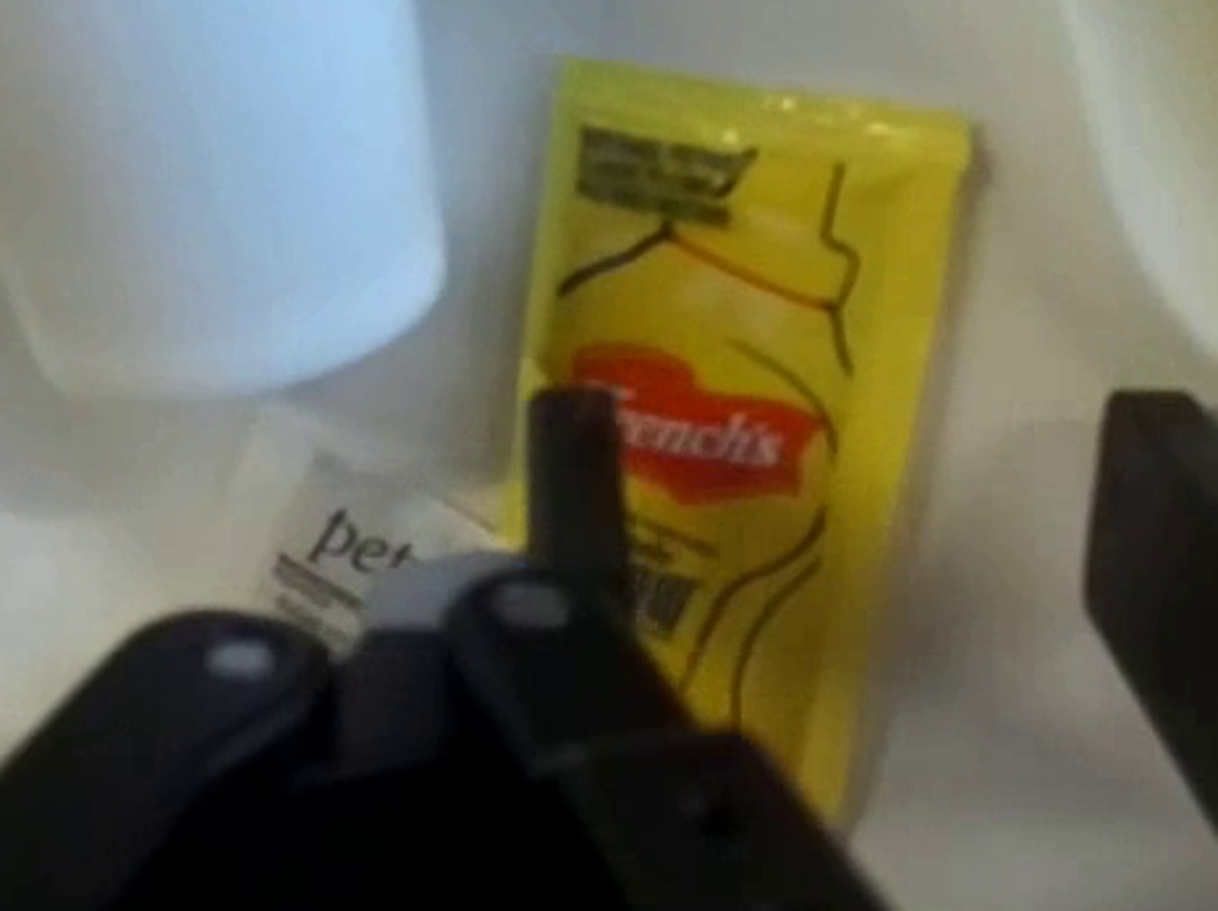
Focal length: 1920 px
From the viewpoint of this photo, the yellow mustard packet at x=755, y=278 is 177 mm away.
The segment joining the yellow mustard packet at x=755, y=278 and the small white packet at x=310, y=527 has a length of 51 mm.
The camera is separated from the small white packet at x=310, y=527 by 191 mm.
